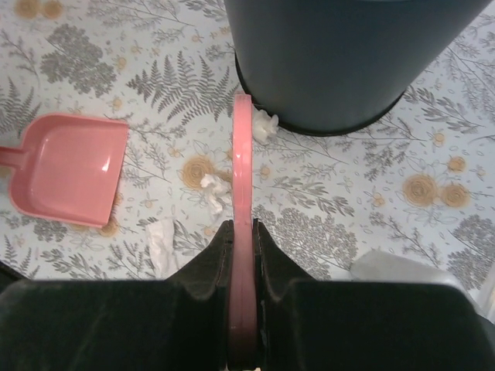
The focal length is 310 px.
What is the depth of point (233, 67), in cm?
40.8
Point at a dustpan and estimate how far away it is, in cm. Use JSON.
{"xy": [66, 164], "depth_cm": 41.5}
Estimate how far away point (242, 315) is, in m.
0.10
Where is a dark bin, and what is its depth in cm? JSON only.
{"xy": [327, 65], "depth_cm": 22.6}
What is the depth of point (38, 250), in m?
0.41
